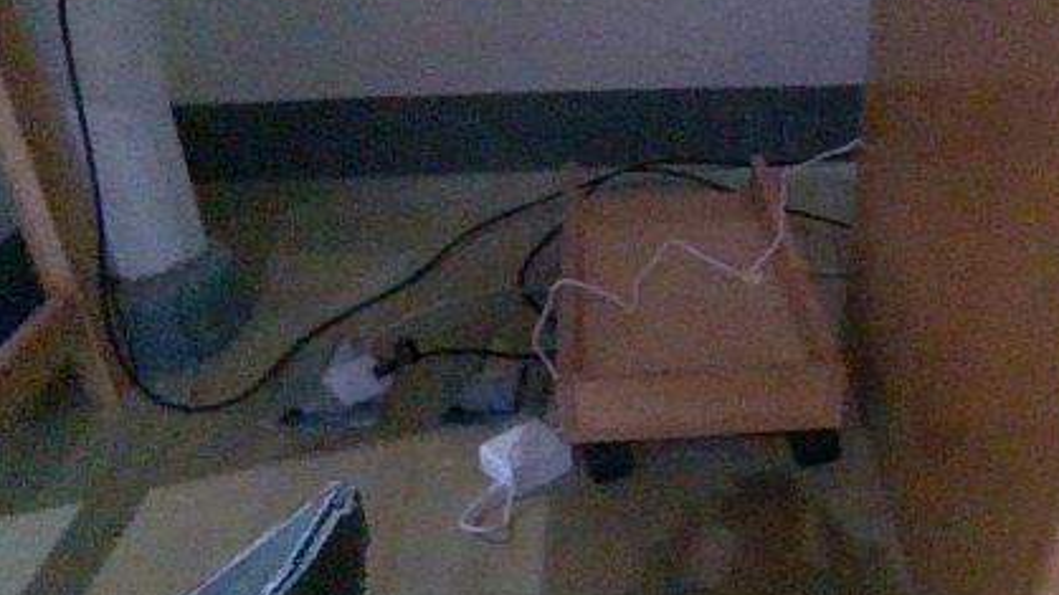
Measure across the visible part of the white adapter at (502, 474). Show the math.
Physical size: about 5.9 cm
Opposite edges: (479, 450), (525, 497)
Size in pixels = sqrt((525 - 479)^2 + (497 - 450)^2) = 66 px
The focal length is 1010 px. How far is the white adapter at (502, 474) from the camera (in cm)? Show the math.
Distance from the camera = focal length * physical size / size in pixels = 1010 * 5.9 / 66 = 90.3 cm
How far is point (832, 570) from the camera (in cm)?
81.5
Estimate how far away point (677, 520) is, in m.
0.867
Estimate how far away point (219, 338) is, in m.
1.086
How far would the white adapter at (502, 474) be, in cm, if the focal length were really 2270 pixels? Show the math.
Distance from the camera = focal length * physical size / size in pixels = 2270 * 5.9 / 66 = 202.9 cm
